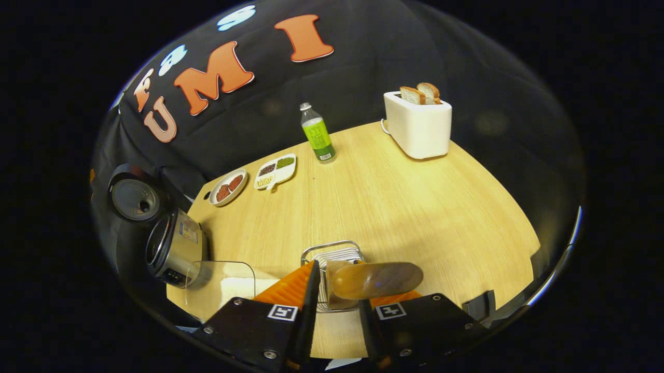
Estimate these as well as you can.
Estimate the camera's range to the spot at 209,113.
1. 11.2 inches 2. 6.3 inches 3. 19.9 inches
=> 3. 19.9 inches
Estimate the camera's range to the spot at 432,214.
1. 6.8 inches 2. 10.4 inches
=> 2. 10.4 inches
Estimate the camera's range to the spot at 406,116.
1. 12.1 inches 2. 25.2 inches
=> 1. 12.1 inches
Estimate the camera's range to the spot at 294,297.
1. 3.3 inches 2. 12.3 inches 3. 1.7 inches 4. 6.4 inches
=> 1. 3.3 inches
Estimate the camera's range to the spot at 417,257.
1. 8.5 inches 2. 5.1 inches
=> 1. 8.5 inches
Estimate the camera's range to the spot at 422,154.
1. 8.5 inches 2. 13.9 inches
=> 2. 13.9 inches
